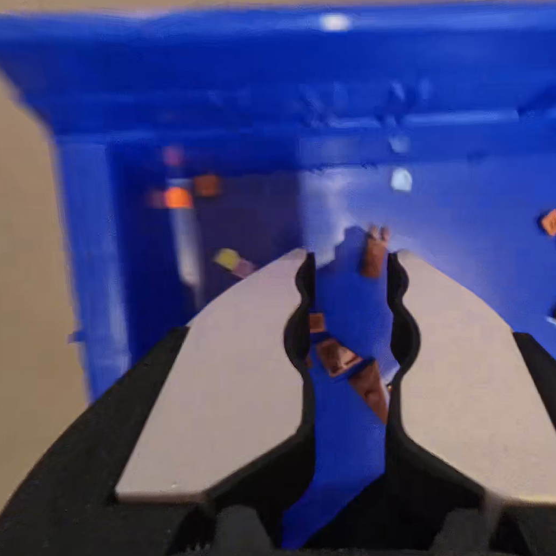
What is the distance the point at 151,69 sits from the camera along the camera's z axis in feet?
0.339

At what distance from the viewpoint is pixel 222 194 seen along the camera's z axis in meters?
0.190

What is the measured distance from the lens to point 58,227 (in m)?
0.197

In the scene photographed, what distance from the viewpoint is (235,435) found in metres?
0.073

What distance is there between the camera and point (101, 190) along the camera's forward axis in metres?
0.144

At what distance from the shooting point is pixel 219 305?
0.105m

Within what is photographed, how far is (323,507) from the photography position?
197 millimetres

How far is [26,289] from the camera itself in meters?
0.200

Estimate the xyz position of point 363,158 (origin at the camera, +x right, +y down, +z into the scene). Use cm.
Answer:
(3.6, -4.9, 17.4)

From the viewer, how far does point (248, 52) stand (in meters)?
0.096
